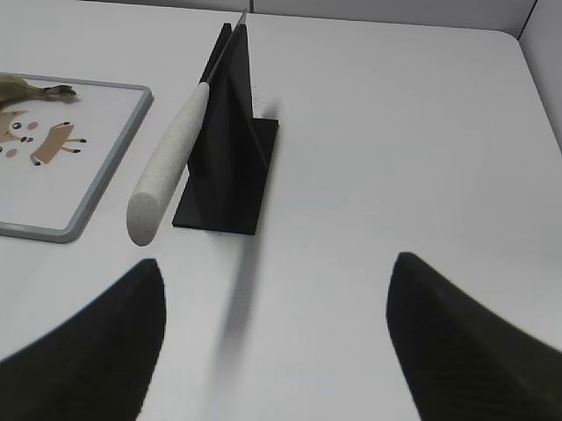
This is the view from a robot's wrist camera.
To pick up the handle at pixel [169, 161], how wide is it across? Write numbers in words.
Two centimetres.
